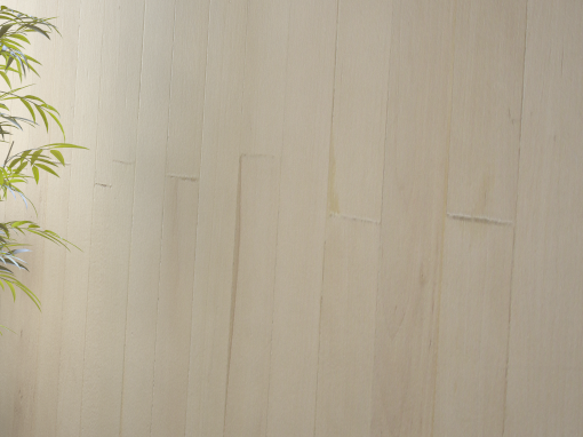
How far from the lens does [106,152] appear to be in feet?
10.4

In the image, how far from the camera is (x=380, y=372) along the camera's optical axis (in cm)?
216

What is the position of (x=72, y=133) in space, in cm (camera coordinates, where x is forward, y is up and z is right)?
(337, 28, -73)

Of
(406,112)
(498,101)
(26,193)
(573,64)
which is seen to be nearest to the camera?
(573,64)

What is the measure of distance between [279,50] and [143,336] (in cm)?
100

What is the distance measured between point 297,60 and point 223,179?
420 mm

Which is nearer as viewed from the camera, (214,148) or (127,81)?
(214,148)

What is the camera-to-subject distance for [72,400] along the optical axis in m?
3.35

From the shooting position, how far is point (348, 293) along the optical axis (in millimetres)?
2245

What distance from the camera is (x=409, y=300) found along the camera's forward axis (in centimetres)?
209

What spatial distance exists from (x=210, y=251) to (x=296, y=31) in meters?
0.65

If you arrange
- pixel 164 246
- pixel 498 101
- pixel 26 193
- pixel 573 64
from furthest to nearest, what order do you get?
pixel 26 193, pixel 164 246, pixel 498 101, pixel 573 64

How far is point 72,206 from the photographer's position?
3364mm

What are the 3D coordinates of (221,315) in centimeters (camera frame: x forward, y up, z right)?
(265, -25, -18)

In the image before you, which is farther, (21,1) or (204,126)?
(21,1)

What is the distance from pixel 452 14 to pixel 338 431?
94 centimetres

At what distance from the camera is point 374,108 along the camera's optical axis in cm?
217

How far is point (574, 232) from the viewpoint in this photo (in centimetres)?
176

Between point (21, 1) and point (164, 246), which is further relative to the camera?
point (21, 1)

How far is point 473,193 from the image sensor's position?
1.94m

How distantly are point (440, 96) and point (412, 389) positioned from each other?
1.95 feet

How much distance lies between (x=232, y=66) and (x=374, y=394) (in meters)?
0.93

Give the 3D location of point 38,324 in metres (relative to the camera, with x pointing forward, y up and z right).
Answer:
(3.57, -0.36, -0.88)
